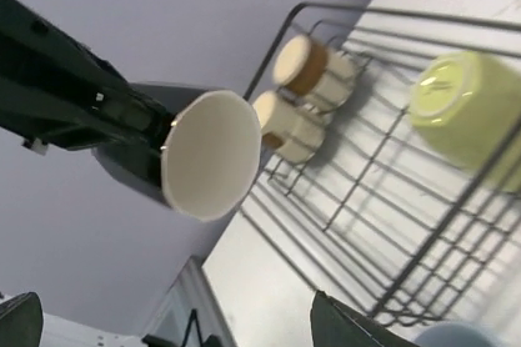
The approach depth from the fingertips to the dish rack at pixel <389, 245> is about 258 mm.
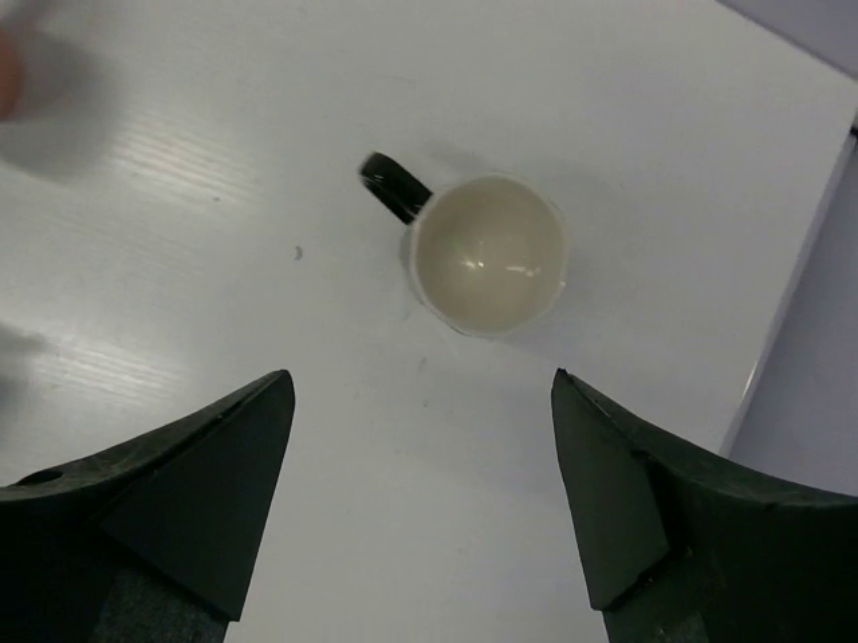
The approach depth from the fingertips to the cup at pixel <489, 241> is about 128 mm.
